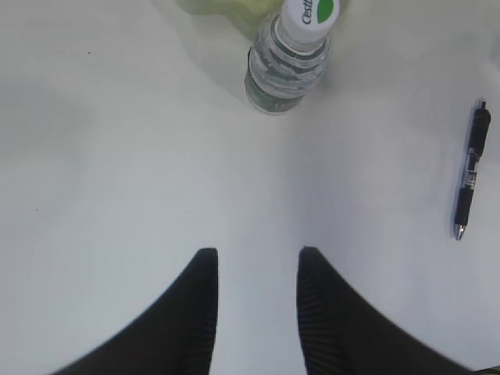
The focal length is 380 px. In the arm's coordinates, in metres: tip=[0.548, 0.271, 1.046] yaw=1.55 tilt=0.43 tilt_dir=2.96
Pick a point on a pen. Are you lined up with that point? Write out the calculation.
Pen: pixel (481, 120)
Where the gripper would land: (234, 223)
Error right in the picture ≈ 0.256 m
Error up in the picture ≈ 0.107 m
Picture right, in the arm's axes = (cos(yaw), sin(yaw)) = (cos(1.55), sin(1.55)) = (0.021, 1.000)
Picture up, in the arm's axes = (-sin(yaw), cos(yaw)) = (-1.000, 0.021)
Move = error right × picture right + error up × picture up = 0.256 × (0.021, 1.000) + 0.107 × (-1.000, 0.021) = (-0.102, 0.258) m
Target = tip + move = (0.548, 0.271) + (-0.102, 0.258) = (0.446, 0.529) m
Length of the move = √((-0.102)² + 0.258²) = 0.277 m
Lined up (within 0.02 m)? 0.277 ≥ 0.02, so no
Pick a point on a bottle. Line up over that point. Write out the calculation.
Bottle: pixel (289, 52)
Where the gripper would land: (234, 223)
Error right in the picture ≈ 0.031 m
Error up in the picture ≈ 0.124 m
Picture right, in the arm's axes = (cos(yaw), sin(yaw)) = (cos(1.55), sin(1.55)) = (0.021, 1.000)
Picture up, in the arm's axes = (-sin(yaw), cos(yaw)) = (-1.000, 0.021)
Move = error right × picture right + error up × picture up = 0.031 × (0.021, 1.000) + 0.124 × (-1.000, 0.021) = (-0.123, 0.034) m
Target = tip + move = (0.548, 0.271) + (-0.123, 0.034) = (0.425, 0.305) m
Length of the move = √((-0.123)² + 0.034²) = 0.128 m
Lined up already (within 0.02 m)? 0.128 ≥ 0.02, so no
